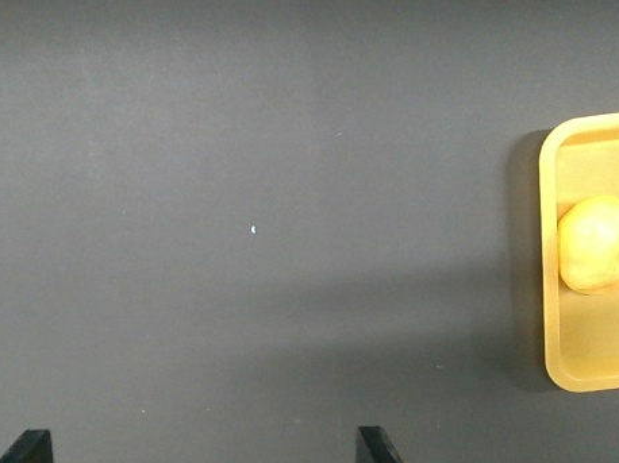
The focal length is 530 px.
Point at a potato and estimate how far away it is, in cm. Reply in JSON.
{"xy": [595, 243], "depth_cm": 46.9}
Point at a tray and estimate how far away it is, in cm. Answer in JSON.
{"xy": [603, 347], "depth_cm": 53.3}
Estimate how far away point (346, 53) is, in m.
0.492
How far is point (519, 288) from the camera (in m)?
0.527
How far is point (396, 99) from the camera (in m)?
0.499
